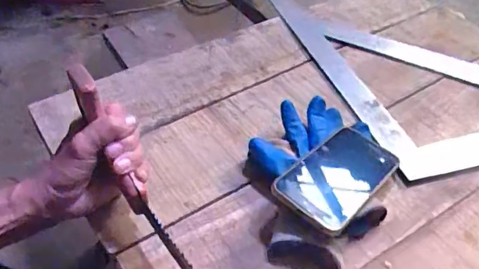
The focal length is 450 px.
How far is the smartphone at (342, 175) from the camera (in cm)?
46.8
